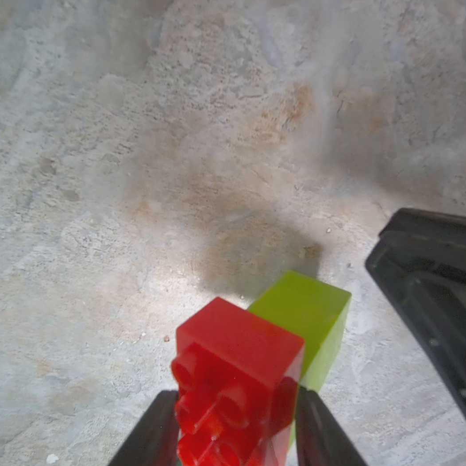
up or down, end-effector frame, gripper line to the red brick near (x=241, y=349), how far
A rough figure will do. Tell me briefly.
You need 26 millimetres up.
